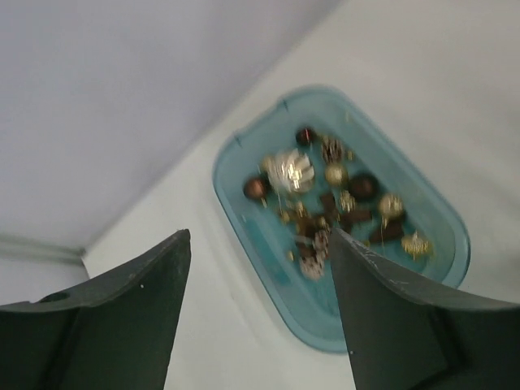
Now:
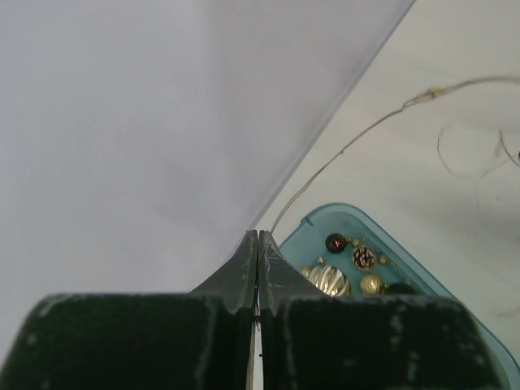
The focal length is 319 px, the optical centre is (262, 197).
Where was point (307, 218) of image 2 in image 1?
[284, 102]
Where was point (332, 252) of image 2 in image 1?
[301, 144]
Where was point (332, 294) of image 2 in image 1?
[297, 179]
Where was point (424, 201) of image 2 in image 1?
[399, 106]
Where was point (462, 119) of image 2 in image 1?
[448, 35]
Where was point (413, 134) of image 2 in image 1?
[398, 44]
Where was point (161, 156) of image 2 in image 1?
out of view
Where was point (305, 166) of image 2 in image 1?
[284, 66]
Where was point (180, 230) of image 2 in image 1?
[141, 97]
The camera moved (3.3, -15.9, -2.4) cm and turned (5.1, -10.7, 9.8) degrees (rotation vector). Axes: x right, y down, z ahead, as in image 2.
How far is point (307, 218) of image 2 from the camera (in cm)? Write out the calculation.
In image 1: (284, 102)
Lens distortion: small
Corrected for the turn = (284, 102) rotated by (-5.1, 10.7, -9.8) degrees = (329, 123)
Disparity in y = 123 - 218 = -95 px
Pixels from centre = 123 - 197 = -74 px
Depth = (focal length * move down - pixels from centre * move ahead) / disparity = (319 * (-15.9) - (-74) * (-2.4)) / (-95) = (-5072.1 - 177.6) / (-95) = -5249.7 / (-95) = 55.3 cm
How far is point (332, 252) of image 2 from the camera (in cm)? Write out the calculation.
In image 1: (301, 144)
Lens distortion: small
Corrected for the turn = (301, 144) rotated by (-5.1, 10.7, -9.8) degrees = (355, 160)
Disparity in y = 160 - 252 = -92 px
Pixels from centre = 160 - 197 = -37 px
Depth = (focal length * move down - pixels from centre * move ahead) / disparity = (319 * (-15.9) - (-37) * (-2.4)) / (-92) = (-5072.1 - 88.8) / (-92) = -5160.9 / (-92) = 56.1 cm
